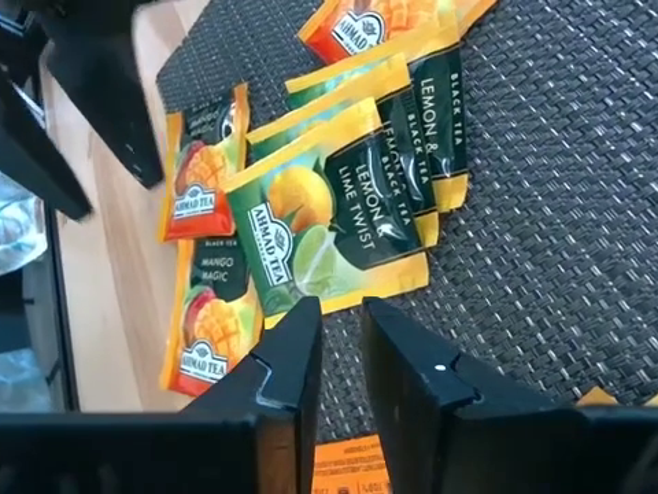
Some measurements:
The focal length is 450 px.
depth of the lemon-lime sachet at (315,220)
164 millimeters
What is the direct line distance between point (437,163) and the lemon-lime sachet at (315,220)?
47 millimeters
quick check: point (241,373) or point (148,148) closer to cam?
point (241,373)
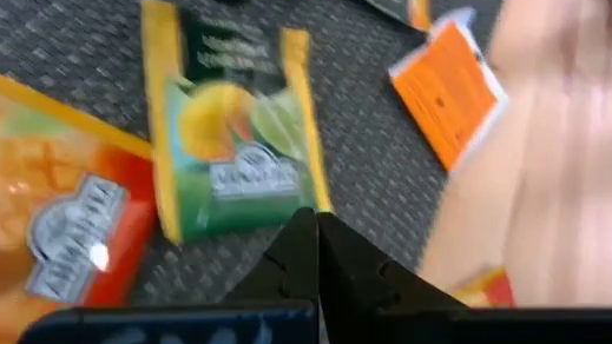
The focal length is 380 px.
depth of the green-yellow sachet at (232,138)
127 millimeters
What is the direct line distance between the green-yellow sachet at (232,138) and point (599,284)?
264 millimeters
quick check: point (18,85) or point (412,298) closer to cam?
point (412,298)
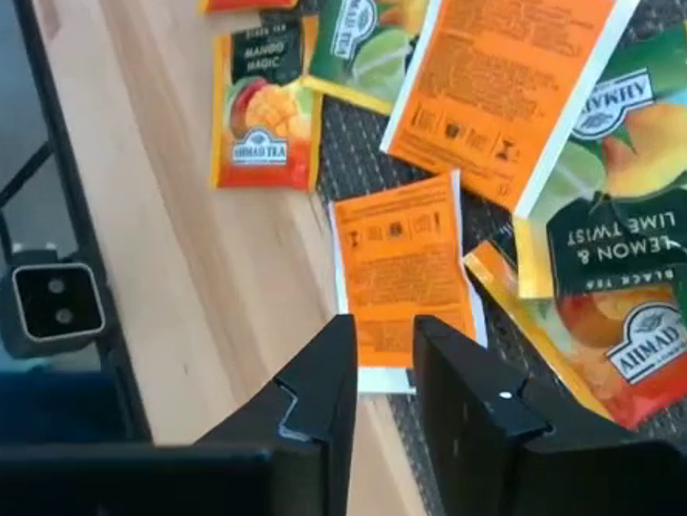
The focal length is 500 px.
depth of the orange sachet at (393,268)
196 millimeters
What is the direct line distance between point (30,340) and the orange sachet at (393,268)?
193 millimeters
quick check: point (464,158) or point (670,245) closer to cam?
point (670,245)
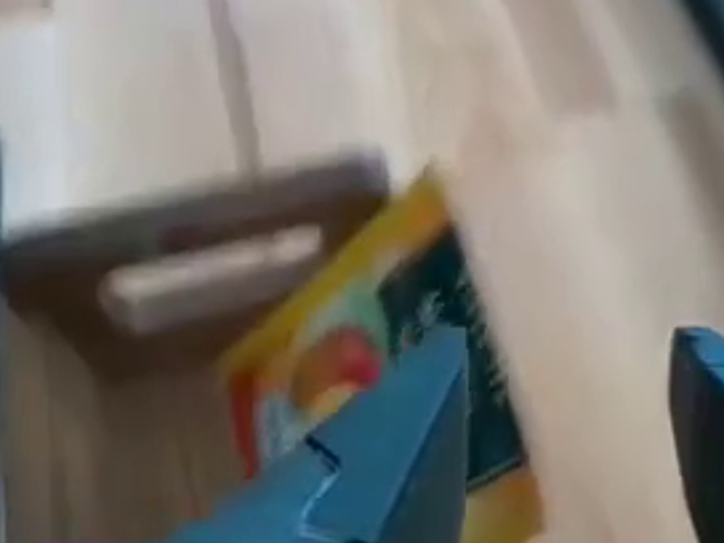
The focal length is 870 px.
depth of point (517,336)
212 millimeters
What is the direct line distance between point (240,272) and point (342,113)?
86 millimeters
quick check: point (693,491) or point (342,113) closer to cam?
point (693,491)
